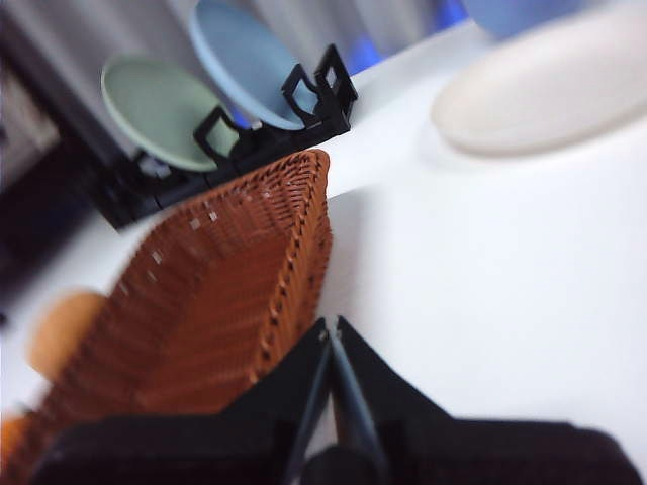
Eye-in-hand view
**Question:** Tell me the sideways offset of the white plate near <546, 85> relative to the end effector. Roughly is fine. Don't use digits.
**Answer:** right: nineteen centimetres

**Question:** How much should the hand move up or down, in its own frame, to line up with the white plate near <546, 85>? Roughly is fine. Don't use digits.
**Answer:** up: five centimetres

